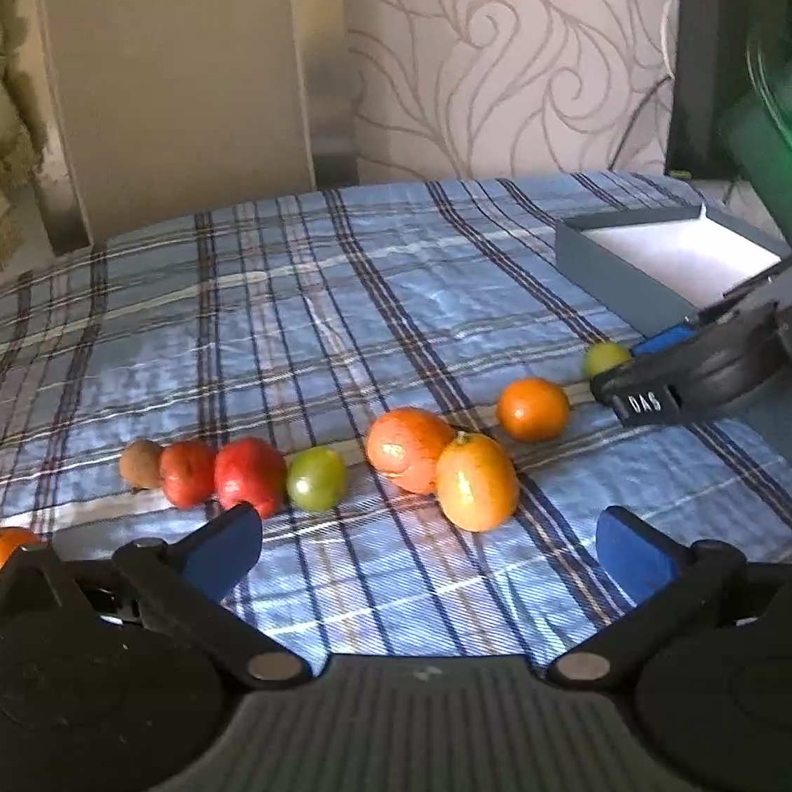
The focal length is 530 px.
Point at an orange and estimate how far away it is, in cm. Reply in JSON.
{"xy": [475, 475], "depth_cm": 18.9}
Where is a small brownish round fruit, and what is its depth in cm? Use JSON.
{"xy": [138, 463], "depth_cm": 22.0}
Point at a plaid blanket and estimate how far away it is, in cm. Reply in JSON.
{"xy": [285, 321], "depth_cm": 34.4}
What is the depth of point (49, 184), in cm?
44.3
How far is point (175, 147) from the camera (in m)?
0.49
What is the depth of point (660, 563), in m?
0.10
